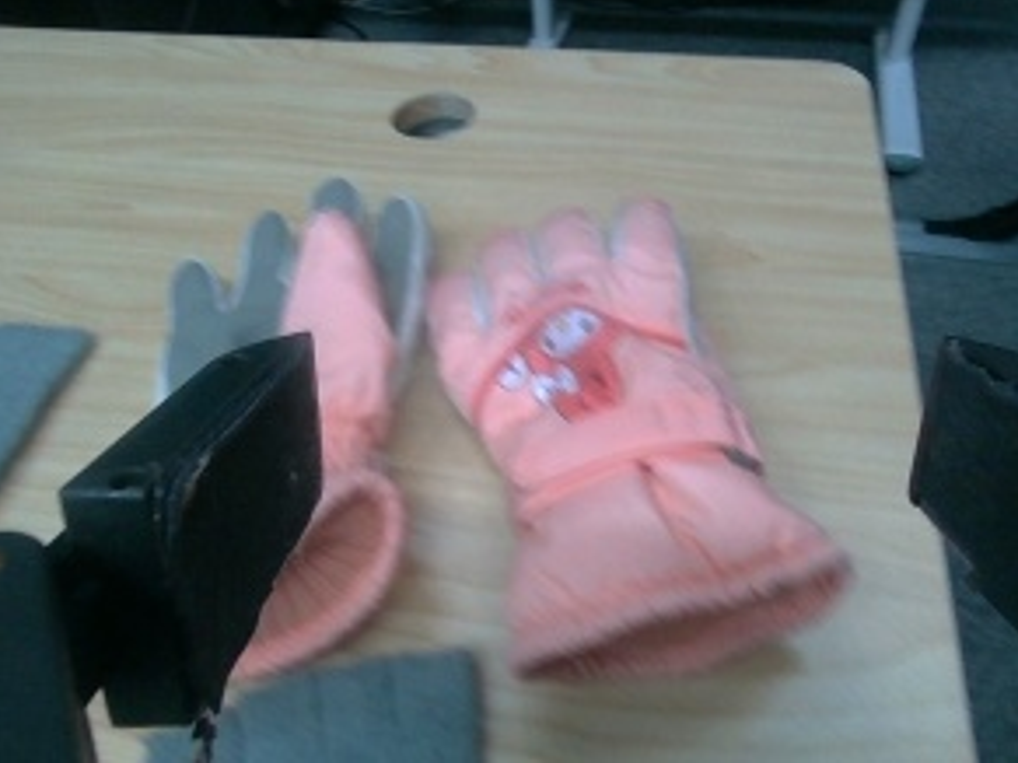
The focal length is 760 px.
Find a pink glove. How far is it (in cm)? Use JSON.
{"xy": [673, 565], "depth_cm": 19.2}
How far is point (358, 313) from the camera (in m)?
0.272
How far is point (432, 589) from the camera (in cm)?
25.1
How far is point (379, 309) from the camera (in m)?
0.276
